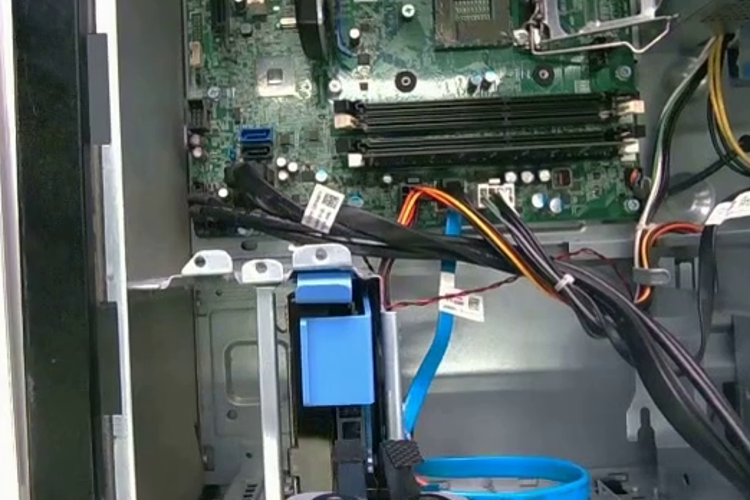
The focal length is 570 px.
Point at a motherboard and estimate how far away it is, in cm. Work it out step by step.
Location: (365, 61)
Opposite edges: (187, 60), (634, 60)
Apparent size = 634 - 187 = 447 px
True size ≈ 24.3 cm
Distance = focal length × true size / apparent size = 570 × 24.3 / 447 = 31.0 cm
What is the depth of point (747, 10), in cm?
26.8
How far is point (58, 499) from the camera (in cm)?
15.4
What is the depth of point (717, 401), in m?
0.21
